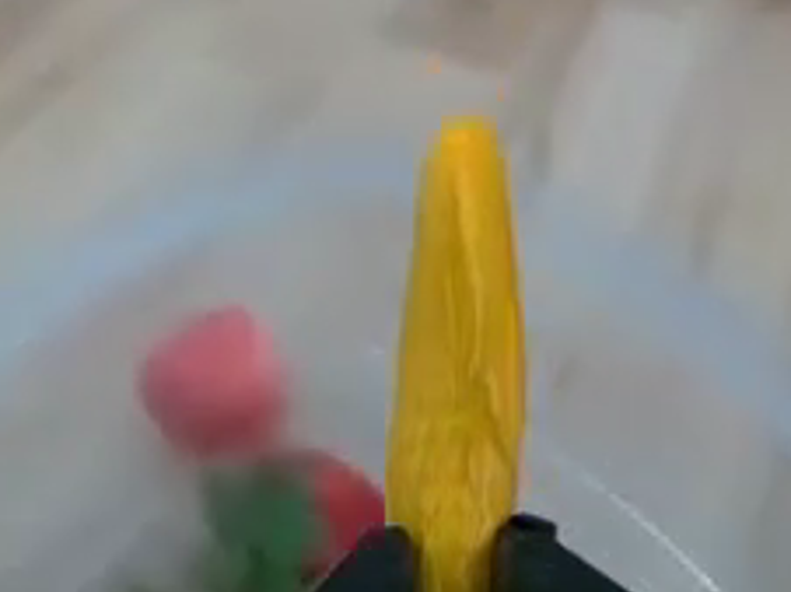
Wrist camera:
Question: Width of the pink berry @ 215,383 please.
Answer: approximately 0.027 m

Question: What depth would a depth sensor at the camera report for the pink berry @ 215,383?
Answer: approximately 0.218 m

